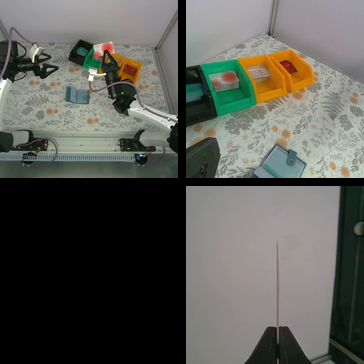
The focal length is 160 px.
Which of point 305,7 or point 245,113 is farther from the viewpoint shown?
point 305,7

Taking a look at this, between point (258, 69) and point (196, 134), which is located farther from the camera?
point (258, 69)

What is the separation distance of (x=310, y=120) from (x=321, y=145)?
93mm

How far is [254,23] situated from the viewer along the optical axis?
818mm

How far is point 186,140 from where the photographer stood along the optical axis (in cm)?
44.9

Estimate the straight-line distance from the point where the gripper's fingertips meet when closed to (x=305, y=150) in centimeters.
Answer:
41.7

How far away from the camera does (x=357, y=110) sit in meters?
0.623

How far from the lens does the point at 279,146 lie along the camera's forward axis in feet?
1.529

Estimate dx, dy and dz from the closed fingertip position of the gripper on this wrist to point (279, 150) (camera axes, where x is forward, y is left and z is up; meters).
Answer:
(0.356, -0.001, -0.139)

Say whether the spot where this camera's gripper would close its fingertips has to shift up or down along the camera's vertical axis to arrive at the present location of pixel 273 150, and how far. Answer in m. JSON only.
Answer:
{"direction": "down", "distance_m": 0.138}

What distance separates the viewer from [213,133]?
473 mm

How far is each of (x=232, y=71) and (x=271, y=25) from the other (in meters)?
0.473

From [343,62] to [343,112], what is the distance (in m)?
0.340

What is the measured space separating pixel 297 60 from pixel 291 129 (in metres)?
0.305

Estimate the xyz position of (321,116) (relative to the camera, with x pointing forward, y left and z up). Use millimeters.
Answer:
(572, -172, -101)

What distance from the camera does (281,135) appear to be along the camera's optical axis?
0.500m

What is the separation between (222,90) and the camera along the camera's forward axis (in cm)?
57.6

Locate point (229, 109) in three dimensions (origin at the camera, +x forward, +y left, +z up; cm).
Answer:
(49.5, 13.5, -6.0)

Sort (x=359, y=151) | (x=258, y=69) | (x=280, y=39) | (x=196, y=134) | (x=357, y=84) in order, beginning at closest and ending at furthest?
(x=196, y=134) < (x=359, y=151) < (x=258, y=69) < (x=357, y=84) < (x=280, y=39)

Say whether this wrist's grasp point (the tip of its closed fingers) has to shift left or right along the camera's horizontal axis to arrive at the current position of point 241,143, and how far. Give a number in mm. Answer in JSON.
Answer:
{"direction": "left", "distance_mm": 104}

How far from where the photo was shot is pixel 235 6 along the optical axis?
2.159 feet

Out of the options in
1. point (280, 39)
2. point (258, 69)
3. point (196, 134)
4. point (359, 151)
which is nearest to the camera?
point (196, 134)

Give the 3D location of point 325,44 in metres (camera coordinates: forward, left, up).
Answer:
(0.829, -0.268, 0.235)

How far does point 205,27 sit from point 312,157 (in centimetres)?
56.8

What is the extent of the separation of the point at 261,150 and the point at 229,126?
0.121 metres

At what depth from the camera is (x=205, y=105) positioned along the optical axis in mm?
529

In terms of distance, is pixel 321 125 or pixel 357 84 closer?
pixel 321 125
